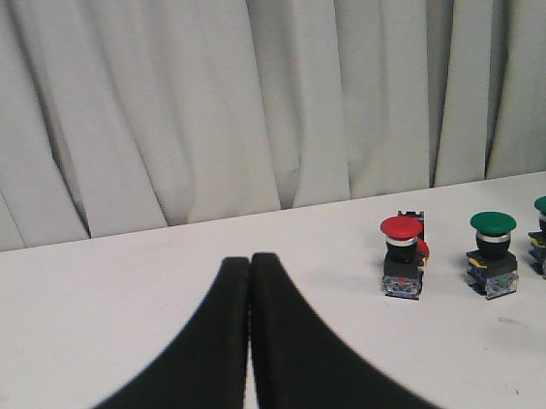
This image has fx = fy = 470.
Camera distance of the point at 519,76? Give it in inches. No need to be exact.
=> 24
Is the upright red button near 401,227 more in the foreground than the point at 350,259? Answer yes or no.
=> yes
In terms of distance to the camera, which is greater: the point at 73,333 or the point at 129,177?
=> point at 129,177
